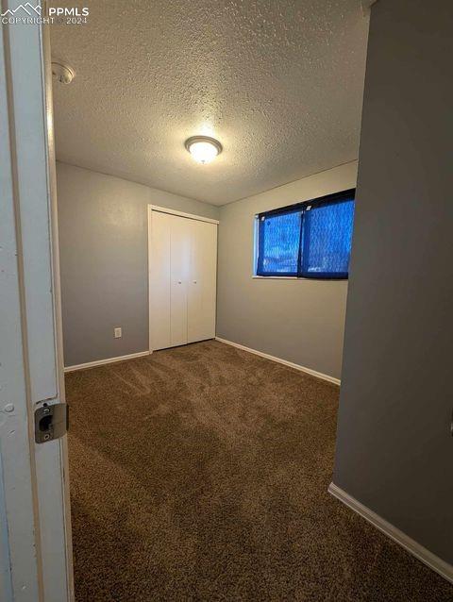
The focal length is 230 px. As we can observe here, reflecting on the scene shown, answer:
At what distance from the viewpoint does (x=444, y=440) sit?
2.97 ft

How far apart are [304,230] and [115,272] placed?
7.90ft

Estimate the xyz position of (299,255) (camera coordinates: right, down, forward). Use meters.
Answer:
(0.90, -0.57, 2.85)

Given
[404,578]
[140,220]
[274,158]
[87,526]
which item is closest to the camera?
[404,578]

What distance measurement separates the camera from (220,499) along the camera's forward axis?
3.96 ft

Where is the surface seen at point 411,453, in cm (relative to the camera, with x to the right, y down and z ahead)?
(79, 65, 99)

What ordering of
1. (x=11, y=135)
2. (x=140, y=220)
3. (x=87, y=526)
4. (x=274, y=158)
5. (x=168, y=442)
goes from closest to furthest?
(x=11, y=135), (x=87, y=526), (x=168, y=442), (x=274, y=158), (x=140, y=220)

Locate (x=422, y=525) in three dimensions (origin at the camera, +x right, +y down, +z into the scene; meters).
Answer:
(0.82, 0.94, 0.97)

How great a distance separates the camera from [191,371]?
279cm

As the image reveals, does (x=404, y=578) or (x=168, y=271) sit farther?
(x=168, y=271)

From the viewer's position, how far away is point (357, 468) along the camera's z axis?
116 cm

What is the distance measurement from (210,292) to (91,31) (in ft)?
10.1

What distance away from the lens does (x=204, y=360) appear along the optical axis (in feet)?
10.2

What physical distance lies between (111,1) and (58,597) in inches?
79.7

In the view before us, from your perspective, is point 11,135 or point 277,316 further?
point 277,316

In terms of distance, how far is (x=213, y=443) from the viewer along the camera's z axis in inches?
63.1

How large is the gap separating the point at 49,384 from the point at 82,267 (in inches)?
109

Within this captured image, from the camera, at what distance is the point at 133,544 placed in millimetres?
1002

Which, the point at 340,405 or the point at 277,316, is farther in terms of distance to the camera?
the point at 277,316

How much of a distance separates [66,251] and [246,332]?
253 centimetres

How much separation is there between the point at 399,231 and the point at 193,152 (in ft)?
6.16

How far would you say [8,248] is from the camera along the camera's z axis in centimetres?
33

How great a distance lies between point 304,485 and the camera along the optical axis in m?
1.31
